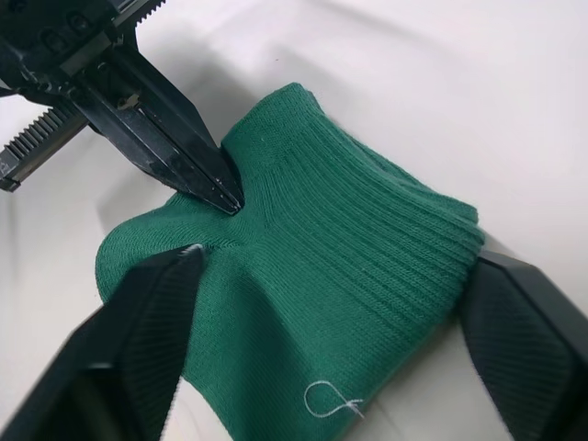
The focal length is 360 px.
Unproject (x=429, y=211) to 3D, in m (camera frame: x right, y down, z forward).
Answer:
(0.035, -0.002, 0.091)

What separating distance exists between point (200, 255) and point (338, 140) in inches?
2.27

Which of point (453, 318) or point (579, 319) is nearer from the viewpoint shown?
point (579, 319)

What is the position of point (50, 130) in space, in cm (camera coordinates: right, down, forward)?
(-9.4, -3.5, 13.7)

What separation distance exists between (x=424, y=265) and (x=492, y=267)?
1.5 centimetres

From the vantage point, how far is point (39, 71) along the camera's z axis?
111 mm

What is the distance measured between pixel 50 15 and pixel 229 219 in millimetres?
83

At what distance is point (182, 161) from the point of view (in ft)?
0.428

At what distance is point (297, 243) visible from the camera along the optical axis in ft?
0.369

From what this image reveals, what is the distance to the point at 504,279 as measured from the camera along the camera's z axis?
0.245 feet

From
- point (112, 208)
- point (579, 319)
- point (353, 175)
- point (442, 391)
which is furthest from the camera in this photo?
point (112, 208)

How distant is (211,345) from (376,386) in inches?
1.89

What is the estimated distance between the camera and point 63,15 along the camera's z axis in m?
0.109

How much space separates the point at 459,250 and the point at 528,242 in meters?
0.025

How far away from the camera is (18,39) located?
10.5 cm

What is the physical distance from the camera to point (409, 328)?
85 millimetres

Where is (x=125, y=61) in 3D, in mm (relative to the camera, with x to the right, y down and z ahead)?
(-60, -57, 128)

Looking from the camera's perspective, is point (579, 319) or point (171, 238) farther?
point (171, 238)

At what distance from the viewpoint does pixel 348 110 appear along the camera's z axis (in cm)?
15.1

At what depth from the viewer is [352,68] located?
0.536 ft

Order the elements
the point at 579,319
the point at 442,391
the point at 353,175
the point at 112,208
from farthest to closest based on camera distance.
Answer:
the point at 112,208, the point at 353,175, the point at 442,391, the point at 579,319

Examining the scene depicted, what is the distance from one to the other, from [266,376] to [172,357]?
0.032m

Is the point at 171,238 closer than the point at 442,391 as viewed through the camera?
No
